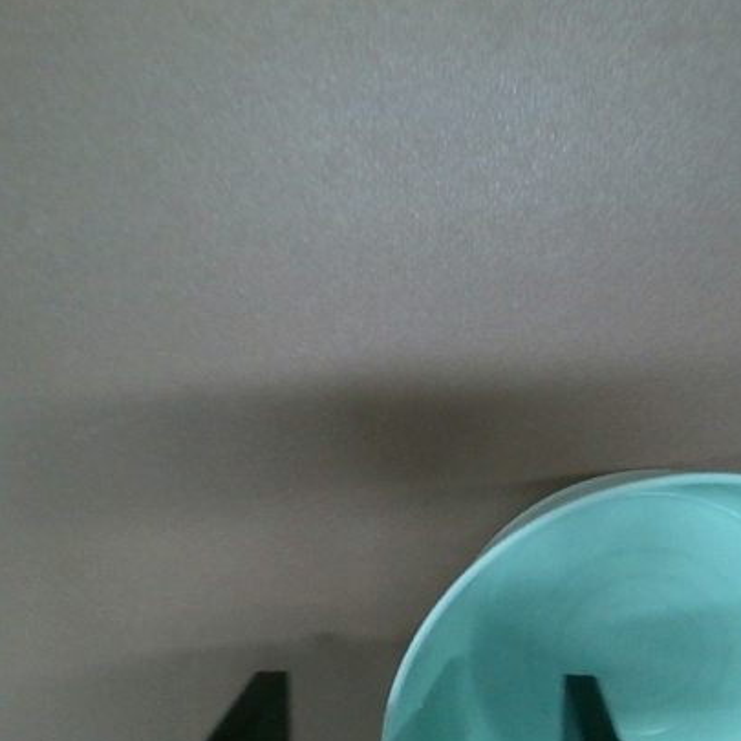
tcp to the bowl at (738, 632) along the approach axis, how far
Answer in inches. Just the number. 0.5
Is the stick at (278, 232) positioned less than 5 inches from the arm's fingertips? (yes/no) Stick not found
